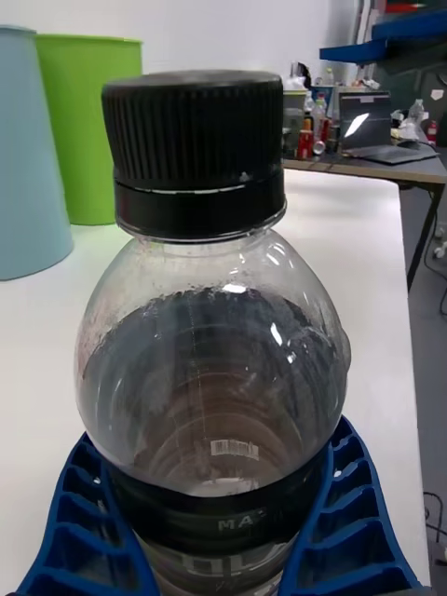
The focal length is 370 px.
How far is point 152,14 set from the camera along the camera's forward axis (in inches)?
30.34

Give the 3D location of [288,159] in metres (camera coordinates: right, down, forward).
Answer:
(0.287, -0.609, 1.583)

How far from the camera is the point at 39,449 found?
0.704 ft

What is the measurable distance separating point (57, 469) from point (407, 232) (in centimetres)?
248.1

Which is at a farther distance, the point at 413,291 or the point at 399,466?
the point at 413,291

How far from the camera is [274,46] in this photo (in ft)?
5.009

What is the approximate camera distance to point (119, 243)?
18.61 inches

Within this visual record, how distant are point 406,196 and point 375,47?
2414 mm

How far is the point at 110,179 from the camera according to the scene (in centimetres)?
49.1

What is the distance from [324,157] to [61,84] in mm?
1392

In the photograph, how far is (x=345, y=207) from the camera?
0.615 meters

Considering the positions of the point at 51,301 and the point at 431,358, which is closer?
the point at 51,301

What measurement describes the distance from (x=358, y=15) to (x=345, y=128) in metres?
1.993

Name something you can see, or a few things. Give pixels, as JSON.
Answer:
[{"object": "bottle", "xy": [209, 372]}]

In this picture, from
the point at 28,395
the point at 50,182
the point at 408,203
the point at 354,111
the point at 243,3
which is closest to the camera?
the point at 28,395

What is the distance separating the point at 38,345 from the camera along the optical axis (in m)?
0.300

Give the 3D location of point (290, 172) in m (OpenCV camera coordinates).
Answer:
(0.155, -0.290, 0.831)

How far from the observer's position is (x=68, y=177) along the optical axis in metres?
0.479
